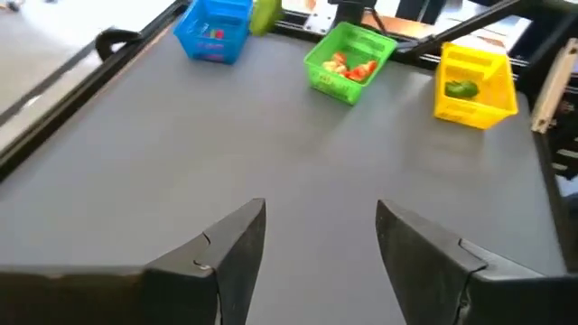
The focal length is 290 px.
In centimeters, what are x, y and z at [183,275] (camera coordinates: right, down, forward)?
(-1.9, 2.0, 5.2)

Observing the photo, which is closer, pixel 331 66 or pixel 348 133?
pixel 348 133

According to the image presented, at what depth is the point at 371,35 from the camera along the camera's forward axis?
535 millimetres

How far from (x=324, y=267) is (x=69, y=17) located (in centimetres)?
265.8

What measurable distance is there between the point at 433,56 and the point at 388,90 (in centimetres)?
13.3

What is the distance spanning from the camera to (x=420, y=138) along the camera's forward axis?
18.36 inches

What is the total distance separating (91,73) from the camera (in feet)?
1.593

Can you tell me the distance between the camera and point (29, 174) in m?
0.383

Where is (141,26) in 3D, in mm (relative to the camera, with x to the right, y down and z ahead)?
(-290, -268, 559)

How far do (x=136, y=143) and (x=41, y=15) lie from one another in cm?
248.2

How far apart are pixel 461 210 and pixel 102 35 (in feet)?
2.134

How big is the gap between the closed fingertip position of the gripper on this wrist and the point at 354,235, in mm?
272

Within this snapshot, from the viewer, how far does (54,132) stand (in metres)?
0.426

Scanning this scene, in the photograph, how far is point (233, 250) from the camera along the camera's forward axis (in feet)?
0.243

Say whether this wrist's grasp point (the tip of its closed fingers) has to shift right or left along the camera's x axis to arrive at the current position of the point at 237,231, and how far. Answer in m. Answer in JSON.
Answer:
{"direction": "left", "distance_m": 0.025}

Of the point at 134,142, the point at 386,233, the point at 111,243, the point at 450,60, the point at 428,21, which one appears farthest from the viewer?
the point at 428,21

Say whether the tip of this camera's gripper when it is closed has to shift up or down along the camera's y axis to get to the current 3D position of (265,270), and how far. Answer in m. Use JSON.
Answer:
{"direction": "down", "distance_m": 0.100}

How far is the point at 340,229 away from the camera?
0.367 m

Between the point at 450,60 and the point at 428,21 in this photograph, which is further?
the point at 428,21

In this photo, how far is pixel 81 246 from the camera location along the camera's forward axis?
333 millimetres

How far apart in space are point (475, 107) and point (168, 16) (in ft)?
1.993

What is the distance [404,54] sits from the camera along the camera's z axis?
0.570 m

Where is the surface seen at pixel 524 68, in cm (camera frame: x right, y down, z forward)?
(43.2, -18.1, 53.7)

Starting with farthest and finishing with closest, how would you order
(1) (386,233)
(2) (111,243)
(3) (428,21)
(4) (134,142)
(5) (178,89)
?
(3) (428,21), (5) (178,89), (4) (134,142), (2) (111,243), (1) (386,233)

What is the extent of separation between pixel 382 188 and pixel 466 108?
0.646ft

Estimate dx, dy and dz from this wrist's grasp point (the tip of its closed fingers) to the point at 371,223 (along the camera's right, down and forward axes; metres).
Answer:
(0.092, 0.055, 0.266)

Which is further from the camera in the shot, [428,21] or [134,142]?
[428,21]
